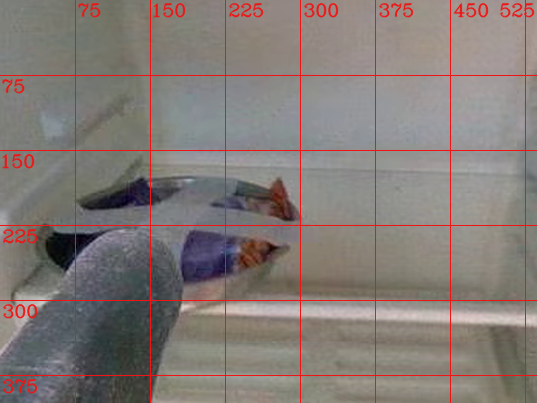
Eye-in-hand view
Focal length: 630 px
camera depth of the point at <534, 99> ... 51.1 cm
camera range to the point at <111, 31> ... 50.2 cm
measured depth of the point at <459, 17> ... 49.9 cm
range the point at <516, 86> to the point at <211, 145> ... 27.6 cm
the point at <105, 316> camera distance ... 7.7 cm
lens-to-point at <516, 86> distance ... 51.1 cm
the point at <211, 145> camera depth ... 58.8 cm
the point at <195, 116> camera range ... 57.9 cm
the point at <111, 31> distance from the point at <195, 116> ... 10.9 cm
